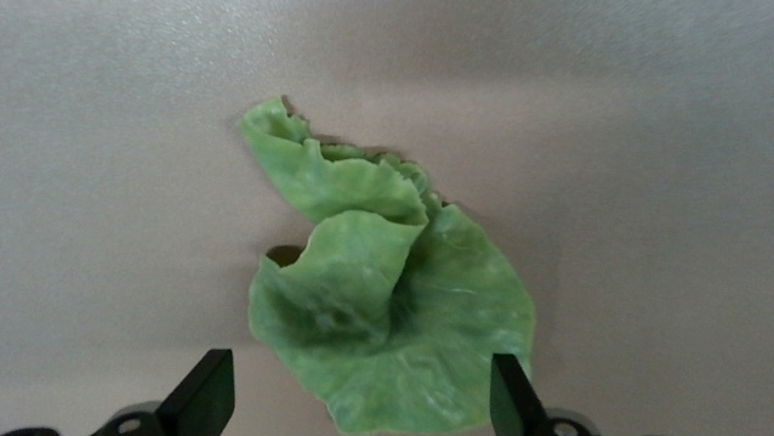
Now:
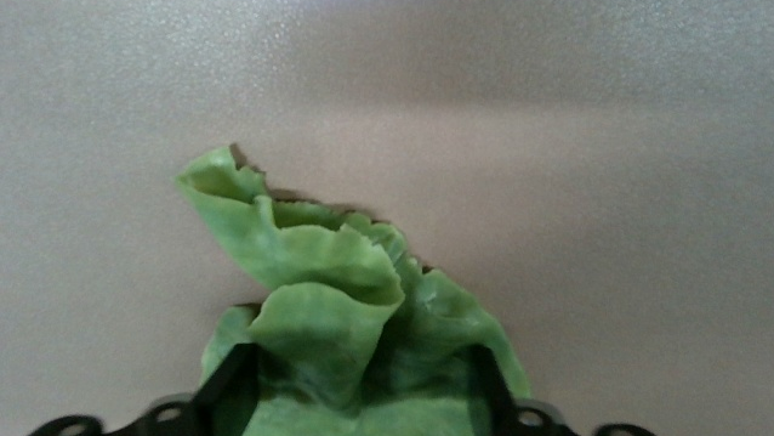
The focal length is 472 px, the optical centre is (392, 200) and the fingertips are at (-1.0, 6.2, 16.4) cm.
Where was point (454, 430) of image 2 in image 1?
[468, 342]
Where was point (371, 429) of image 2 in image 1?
[398, 341]
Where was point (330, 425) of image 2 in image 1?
[363, 339]
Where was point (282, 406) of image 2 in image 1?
[321, 325]
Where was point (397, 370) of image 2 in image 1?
[418, 289]
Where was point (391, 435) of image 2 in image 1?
[414, 347]
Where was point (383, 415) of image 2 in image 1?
[408, 329]
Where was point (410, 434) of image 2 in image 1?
[430, 347]
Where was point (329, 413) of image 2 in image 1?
[363, 327]
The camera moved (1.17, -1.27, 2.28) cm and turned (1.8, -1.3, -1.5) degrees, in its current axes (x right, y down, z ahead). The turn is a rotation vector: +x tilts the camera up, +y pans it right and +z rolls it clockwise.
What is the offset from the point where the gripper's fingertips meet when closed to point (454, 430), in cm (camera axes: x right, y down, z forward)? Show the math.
Same point in image 1: (468, 342)
Lens distortion: small
Corrected for the turn = (468, 342) rotated by (-1.8, 1.3, 1.5) degrees = (476, 361)
Disparity in y = 361 - 430 = -69 px
Pixels from centre = 361 - 200 = 161 px
Depth = (focal length * move down - pixels from centre * move ahead) / disparity = (472 * (-1.27) - 161 * 2.28) / (-69) = (-599.44 - 367.08) / (-69) = -966.52 / (-69) = 14.0 cm
Right of the camera = (x - centre x) * depth / focal length = (454 - 392) * 14.0 / 472 = 1.8 cm
Down from the camera = (y - centre y) * depth / focal length = (430 - 200) * 14.0 / 472 = 6.8 cm
Offset = (right, down, depth) - fingertips = (1.8, 6.8, 14.0) - (-1.0, 6.2, 16.4) = (2.8, 0.6, -2.4) cm
Between the fingers? maybe
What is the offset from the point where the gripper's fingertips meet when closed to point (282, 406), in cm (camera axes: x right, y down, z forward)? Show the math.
Same point in image 1: (321, 325)
Lens distortion: small
Corrected for the turn = (321, 325) rotated by (-1.8, 1.3, 1.5) degrees = (328, 339)
Disparity in y = 339 - 406 = -67 px
Pixels from centre = 339 - 200 = 139 px
Depth = (focal length * move down - pixels from centre * move ahead) / disparity = (472 * (-1.27) - 139 * 2.28) / (-67) = (-599.44 - 316.92) / (-67) = -916.36 / (-67) = 13.7 cm
Right of the camera = (x - centre x) * depth / focal length = (282 - 392) * 13.7 / 472 = -3.2 cm
Down from the camera = (y - centre y) * depth / focal length = (406 - 200) * 13.7 / 472 = 6.0 cm
Offset = (right, down, depth) - fingertips = (-3.2, 6.0, 13.7) - (-1.0, 6.2, 16.4) = (-2.2, -0.2, -2.7) cm
Between the fingers? maybe
